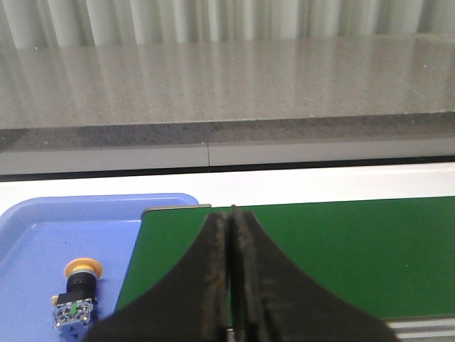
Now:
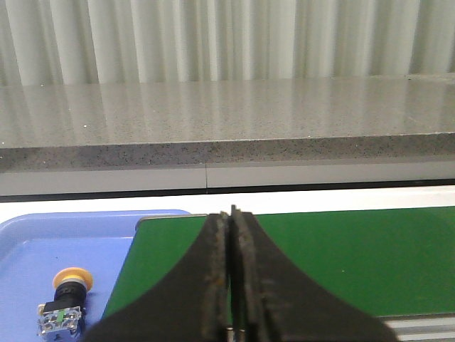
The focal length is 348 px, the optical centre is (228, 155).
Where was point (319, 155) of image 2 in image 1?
[321, 134]
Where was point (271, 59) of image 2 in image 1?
[274, 19]
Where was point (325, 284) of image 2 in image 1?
[324, 283]
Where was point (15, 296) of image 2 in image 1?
[29, 282]
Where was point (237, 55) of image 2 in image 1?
[238, 15]
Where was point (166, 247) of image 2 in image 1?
[171, 242]
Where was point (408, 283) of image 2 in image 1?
[403, 283]
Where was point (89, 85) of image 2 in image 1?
[85, 48]
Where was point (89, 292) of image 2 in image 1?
[100, 279]
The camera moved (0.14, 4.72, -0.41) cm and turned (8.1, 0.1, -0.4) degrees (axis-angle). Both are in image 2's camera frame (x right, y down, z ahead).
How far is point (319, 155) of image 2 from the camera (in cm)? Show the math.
Match in image 1: (321, 134)
Lens distortion: small
With the camera's turn undone = (321, 134) rotated by (-8.1, -0.1, 0.4) degrees = (320, 184)
Disparity in y = 184 − 155 = 29 px
Pixels from centre = 184 − 155 = 29 px
Depth = (focal length × move down − pixels from centre × move ahead) ÷ disparity = (348 × 4.72 − 29 × (-0.41)) ÷ 29 = (1642.56 − (-11.89)) ÷ 29 = 1654.45 ÷ 29 = 57.1 cm
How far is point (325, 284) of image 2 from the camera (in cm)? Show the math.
Match in image 1: (324, 283)
Lens distortion: small
With the camera's turn undone = (324, 283) rotated by (-8.1, -0.1, 0.4) degrees = (329, 343)
Disparity in y = 343 − 284 = 59 px
Pixels from centre = 343 − 155 = 188 px
Depth = (focal length × move down − pixels from centre × move ahead) ÷ disparity = (348 × 4.72 − 188 × (-0.41)) ÷ 59 = (1642.56 − (-77.08)) ÷ 59 = 1719.64 ÷ 59 = 29.1 cm
